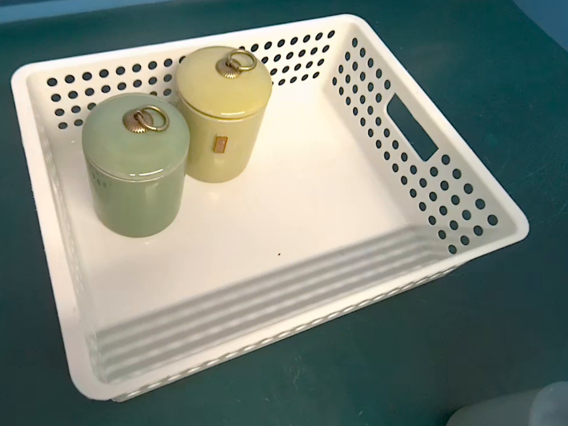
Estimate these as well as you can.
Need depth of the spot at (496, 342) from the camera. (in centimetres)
37.7 cm
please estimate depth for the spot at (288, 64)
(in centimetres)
42.7 cm
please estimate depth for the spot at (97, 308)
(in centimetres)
27.8 cm
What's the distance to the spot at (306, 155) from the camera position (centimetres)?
41.5 cm
